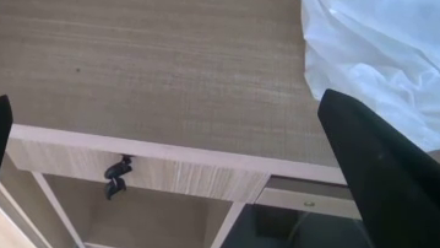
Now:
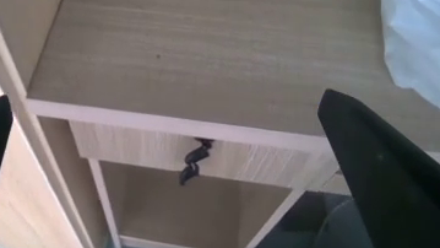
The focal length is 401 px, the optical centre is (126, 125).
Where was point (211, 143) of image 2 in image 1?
[131, 158]
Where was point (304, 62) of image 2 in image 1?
[226, 74]
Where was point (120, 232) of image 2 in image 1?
[85, 240]
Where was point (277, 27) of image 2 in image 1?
[203, 39]
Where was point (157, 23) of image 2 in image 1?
[82, 36]
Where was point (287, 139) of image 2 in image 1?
[200, 154]
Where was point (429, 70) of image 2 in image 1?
[340, 85]
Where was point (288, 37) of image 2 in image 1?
[213, 49]
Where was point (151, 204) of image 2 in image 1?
[117, 211]
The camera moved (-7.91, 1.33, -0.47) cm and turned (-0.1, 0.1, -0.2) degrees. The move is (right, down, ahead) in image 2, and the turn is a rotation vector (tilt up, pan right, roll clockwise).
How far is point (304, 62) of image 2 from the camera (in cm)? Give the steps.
Match in image 1: (226, 74)
Lens distortion: small
Without the rotation = (226, 74) rotated by (0.1, -0.1, 0.2) degrees = (225, 74)
Disparity in x = 225 - 304 = -79 px
Pixels from centre = 225 - 126 = 99 px
Depth = (focal length * move right - pixels from centre * move ahead) / disparity = (401 * (-7.91) - 99 * (-0.47)) / (-79) = (-3171.91 - (-46.53)) / (-79) = -3125.38 / (-79) = 39.6 cm
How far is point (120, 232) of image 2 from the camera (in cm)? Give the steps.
Match in image 1: (85, 240)
Lens distortion: small
Without the rotation = (85, 240) rotated by (0.1, -0.1, 0.2) degrees = (84, 239)
Disparity in x = 84 - 120 = -36 px
Pixels from centre = 84 - 126 = -42 px
Depth = (focal length * move right - pixels from centre * move ahead) / disparity = (401 * (-7.91) - (-42) * (-0.47)) / (-36) = (-3171.91 - 19.74) / (-36) = -3191.65 / (-36) = 88.7 cm
